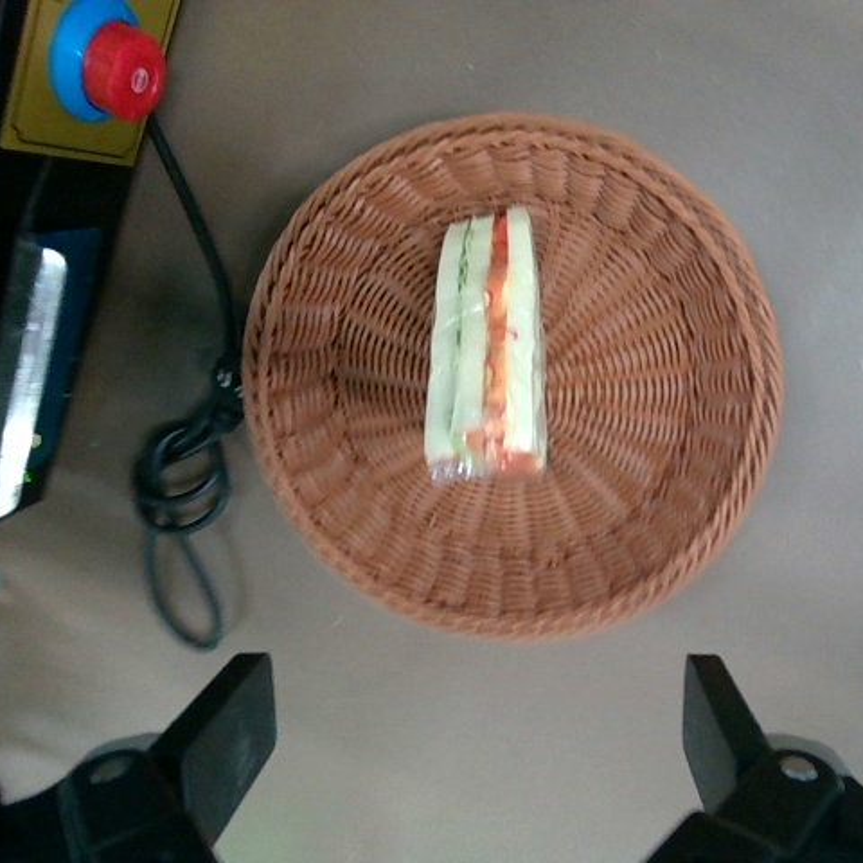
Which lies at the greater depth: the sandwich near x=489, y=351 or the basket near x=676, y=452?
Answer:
the basket
